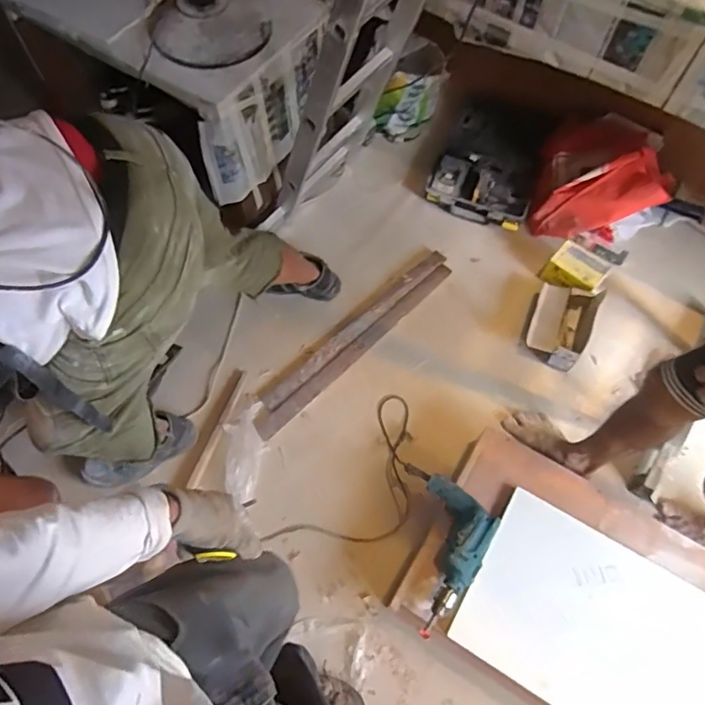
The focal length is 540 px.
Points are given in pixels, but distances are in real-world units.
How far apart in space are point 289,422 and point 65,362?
2.541 feet

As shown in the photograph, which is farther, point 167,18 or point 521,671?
point 167,18

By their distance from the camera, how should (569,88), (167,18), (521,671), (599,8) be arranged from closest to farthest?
(599,8) < (521,671) < (167,18) < (569,88)

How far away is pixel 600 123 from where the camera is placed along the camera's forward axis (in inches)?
66.24

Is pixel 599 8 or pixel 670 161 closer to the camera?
pixel 599 8

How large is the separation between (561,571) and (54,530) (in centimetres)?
111.2

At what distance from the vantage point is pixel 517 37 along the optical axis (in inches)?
47.65

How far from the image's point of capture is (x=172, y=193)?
2.442 feet

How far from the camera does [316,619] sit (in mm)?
1276

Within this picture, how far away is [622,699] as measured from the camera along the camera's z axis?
3.691 feet

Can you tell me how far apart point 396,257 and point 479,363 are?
43.3 cm

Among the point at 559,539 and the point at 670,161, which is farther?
the point at 670,161

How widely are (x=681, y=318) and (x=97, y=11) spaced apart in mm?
1788

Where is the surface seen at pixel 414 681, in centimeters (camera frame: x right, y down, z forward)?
(13.8, 73.5, 121.7)

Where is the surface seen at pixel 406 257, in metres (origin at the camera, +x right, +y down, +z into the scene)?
(0.169, -0.298, 1.699)

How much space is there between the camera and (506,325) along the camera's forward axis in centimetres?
156.4

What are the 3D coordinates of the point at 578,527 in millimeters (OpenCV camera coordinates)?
(515, 400, 1242)

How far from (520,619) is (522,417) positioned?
505mm

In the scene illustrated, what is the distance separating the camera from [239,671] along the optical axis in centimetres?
55.7

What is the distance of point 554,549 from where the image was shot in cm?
124.0

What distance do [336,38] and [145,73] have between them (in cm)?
56.6

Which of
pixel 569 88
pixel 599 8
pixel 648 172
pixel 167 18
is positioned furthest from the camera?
pixel 569 88

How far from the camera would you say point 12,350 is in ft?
2.17
